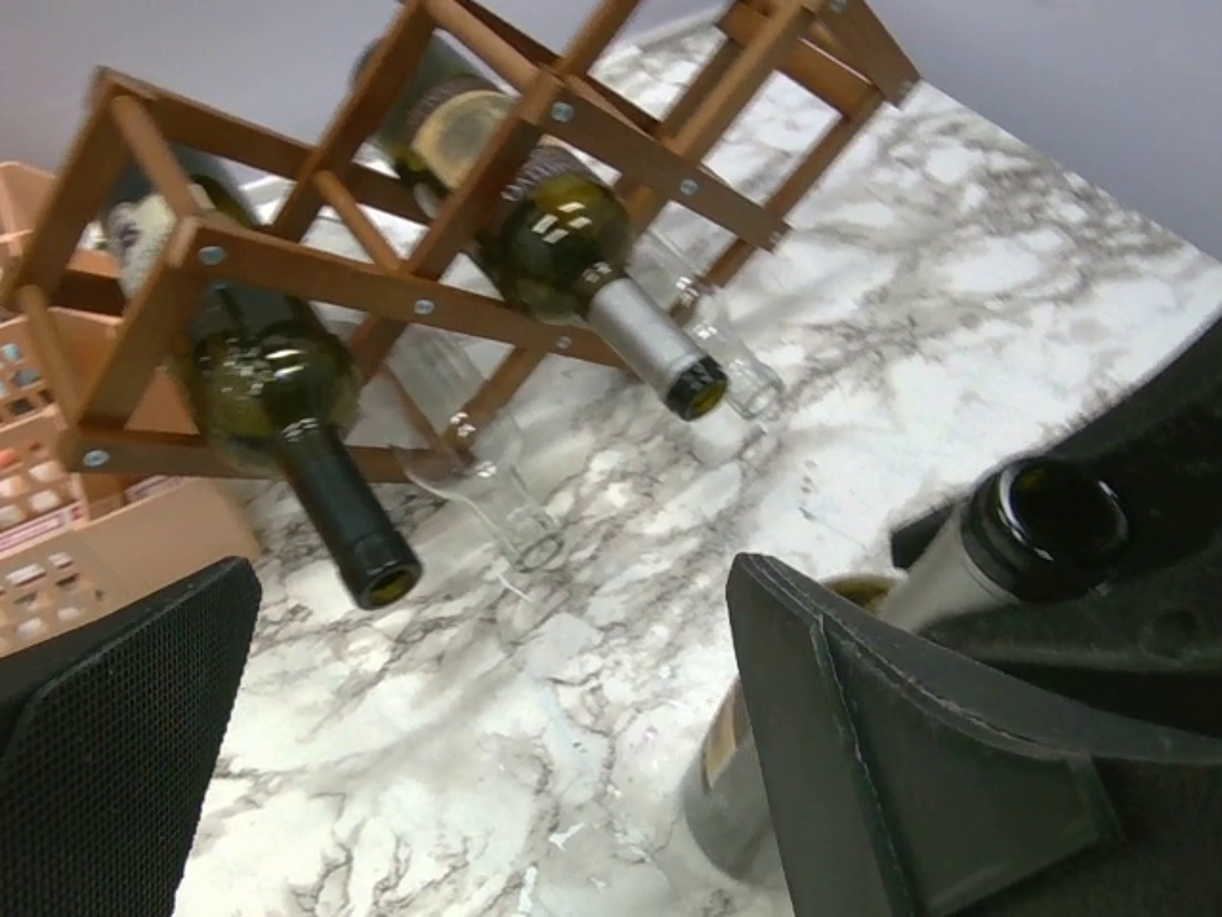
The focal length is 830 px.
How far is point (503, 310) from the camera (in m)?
0.412
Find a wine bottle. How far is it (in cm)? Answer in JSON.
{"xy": [262, 367], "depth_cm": 33.6}
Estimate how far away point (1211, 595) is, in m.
0.121
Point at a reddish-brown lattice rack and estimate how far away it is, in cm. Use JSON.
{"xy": [621, 134], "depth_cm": 37.2}
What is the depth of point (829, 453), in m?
0.513
